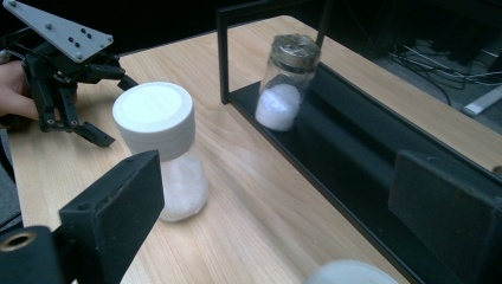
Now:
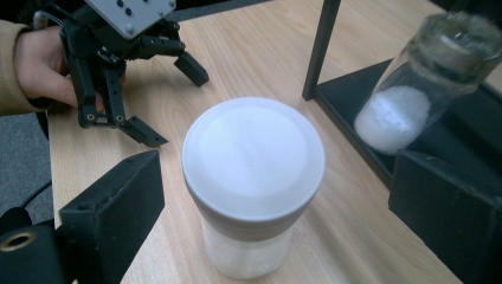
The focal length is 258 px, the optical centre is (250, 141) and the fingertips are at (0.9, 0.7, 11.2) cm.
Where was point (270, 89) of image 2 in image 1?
[196, 99]
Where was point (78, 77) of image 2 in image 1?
[39, 93]
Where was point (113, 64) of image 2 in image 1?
[66, 84]
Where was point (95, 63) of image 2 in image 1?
[52, 84]
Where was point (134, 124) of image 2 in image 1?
[86, 127]
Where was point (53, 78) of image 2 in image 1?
[17, 98]
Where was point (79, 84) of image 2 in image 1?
[40, 98]
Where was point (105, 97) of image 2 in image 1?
[62, 109]
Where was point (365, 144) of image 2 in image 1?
[263, 127]
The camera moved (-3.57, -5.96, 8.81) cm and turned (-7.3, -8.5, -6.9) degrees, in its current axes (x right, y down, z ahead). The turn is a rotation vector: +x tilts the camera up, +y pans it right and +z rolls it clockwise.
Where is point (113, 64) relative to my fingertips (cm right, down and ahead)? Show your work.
In image 1: (66, 84)
Lens distortion: small
Corrected for the turn = (66, 84) rotated by (7.3, 8.5, 6.9) degrees = (122, 36)
Disparity in y = 36 - 64 = -28 px
Pixels from centre = 36 - 141 = -105 px
Depth = (focal length * move down - pixels from centre * move ahead) / disparity = (258 * (-5.96) - (-105) * 8.81) / (-28) = (-1537.68 - (-925.05)) / (-28) = -612.63 / (-28) = 21.9 cm
Right of the camera ≈ -11.7 cm
Down from the camera ≈ -6.7 cm
From the fingertips = (right, down, depth) - fingertips = (-11.7, -6.7, 21.9) - (0.9, 0.7, 11.2) = (-12.6, -7.4, 10.7) cm
Between the fingers? no
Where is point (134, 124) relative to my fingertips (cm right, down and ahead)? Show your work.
In image 1: (86, 127)
Lens distortion: small
Corrected for the turn = (86, 127) rotated by (7.3, 8.5, 6.9) degrees = (137, 80)
Disparity in y = 80 - 124 = -44 px
Pixels from centre = 80 - 141 = -61 px
Depth = (focal length * move down - pixels from centre * move ahead) / disparity = (258 * (-5.96) - (-61) * 8.81) / (-44) = (-1537.68 - (-537.41)) / (-44) = -1000.27 / (-44) = 22.7 cm
Right of the camera = (x - centre x) * depth / focal length = (134 - 250) * 22.7 / 258 = -10.2 cm
Down from the camera = (y - centre y) * depth / focal length = (124 - 141) * 22.7 / 258 = -1.5 cm
From the fingertips = (right, down, depth) - fingertips = (-10.2, -1.5, 22.7) - (0.9, 0.7, 11.2) = (-11.1, -2.2, 11.5) cm
Between the fingers? no
